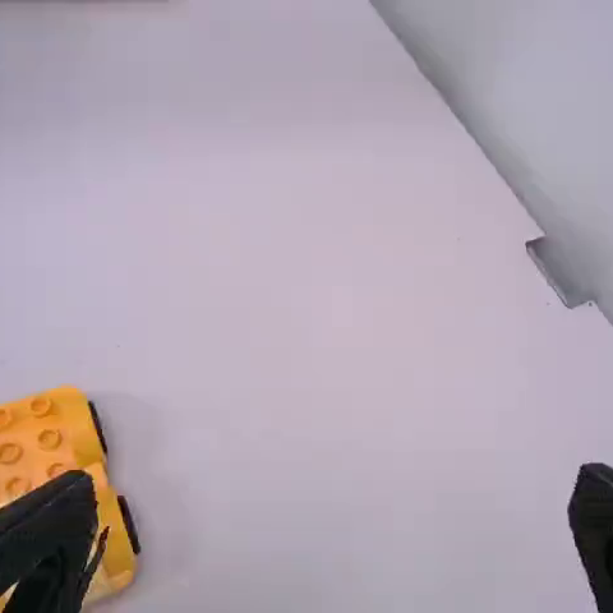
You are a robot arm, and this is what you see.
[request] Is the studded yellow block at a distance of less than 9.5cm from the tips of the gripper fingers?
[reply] no
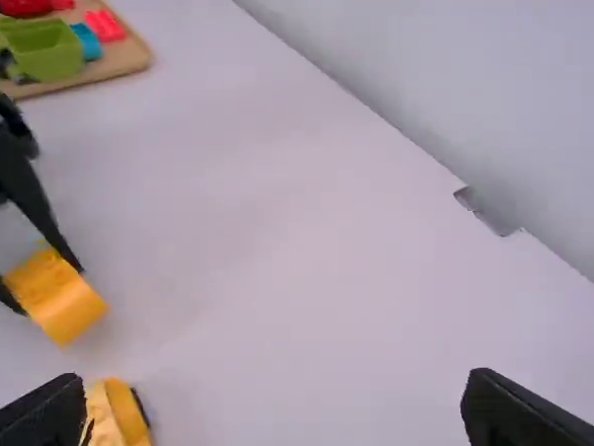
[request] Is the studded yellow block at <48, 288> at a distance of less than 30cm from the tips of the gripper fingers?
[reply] yes
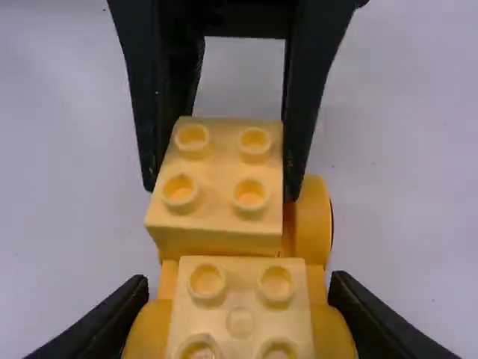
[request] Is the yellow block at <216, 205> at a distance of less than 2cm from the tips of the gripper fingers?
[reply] no
